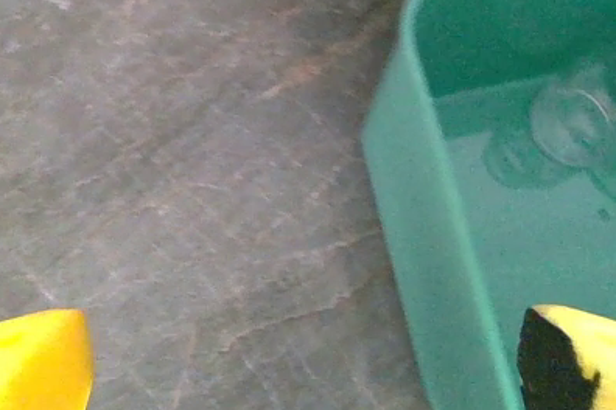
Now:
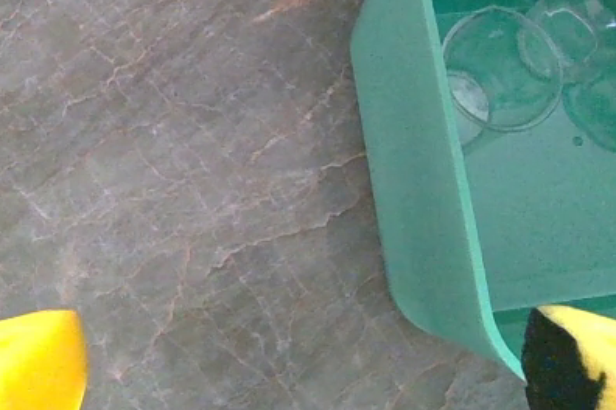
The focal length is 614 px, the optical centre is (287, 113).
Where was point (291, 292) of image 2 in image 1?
[298, 378]
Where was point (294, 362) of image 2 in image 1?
out of view
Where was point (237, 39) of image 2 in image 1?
[243, 116]
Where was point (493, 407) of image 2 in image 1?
out of view
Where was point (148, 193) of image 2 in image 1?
[154, 275]
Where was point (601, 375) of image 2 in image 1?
on the gripper
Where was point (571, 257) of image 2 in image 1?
hidden
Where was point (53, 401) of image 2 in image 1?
on the gripper
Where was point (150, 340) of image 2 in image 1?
out of view
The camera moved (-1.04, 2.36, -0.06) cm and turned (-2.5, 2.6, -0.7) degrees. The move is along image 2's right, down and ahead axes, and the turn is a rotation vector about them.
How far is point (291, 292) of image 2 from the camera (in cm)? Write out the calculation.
Match in image 1: (298, 378)
Lens distortion: small
With the camera's turn undone = (298, 378) rotated by (2.5, -2.6, 0.7) degrees = (267, 347)
Parallax in y = 347 - 292 = 55 px
Pixels from centre = 347 - 113 = 234 px
Depth = (focal length × move down - pixels from centre × move ahead) / parallax = (614 × 2.36 - 234 × (-0.06)) / 55 = (1449.04 - (-14.04)) / 55 = 1463.08 / 55 = 26.6 cm
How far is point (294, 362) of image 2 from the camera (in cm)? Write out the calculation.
Match in image 1: out of view, so can't triangulate
Estimated depth ≈ 26.0 cm
